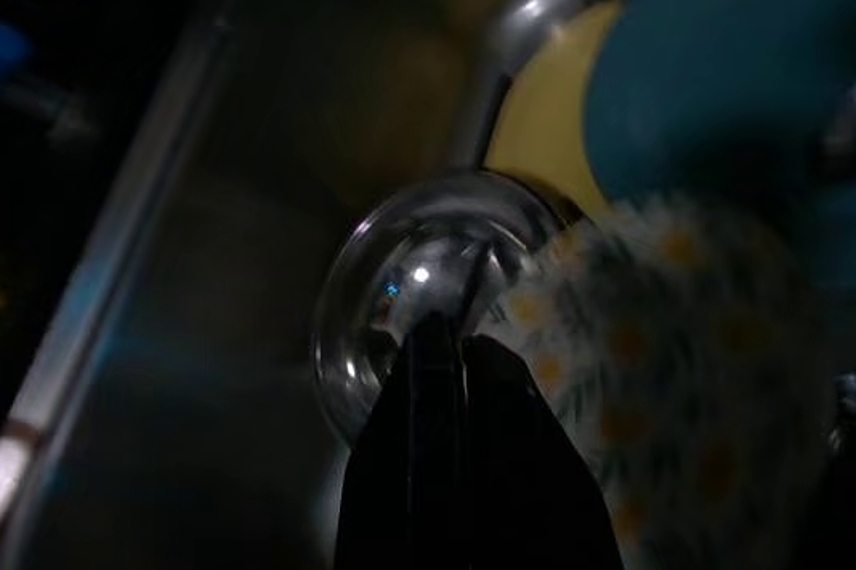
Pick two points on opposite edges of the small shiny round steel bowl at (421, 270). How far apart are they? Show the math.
True size ~ 16.3 cm
Edge pixels: (317, 375), (513, 179)
Apparent size = sqrt((513 - 317)**2 + (375 - 179)**2) = 277 px
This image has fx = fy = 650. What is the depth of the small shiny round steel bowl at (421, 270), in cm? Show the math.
Depth = focal length * true size / apparent size = 650 * 16.3 / 277 = 38.2 cm
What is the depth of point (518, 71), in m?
0.45
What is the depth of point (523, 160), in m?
0.42
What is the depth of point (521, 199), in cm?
35.6
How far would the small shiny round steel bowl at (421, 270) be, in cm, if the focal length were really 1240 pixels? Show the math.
Depth = focal length * true size / apparent size = 1240 * 16.3 / 277 = 73.0 cm
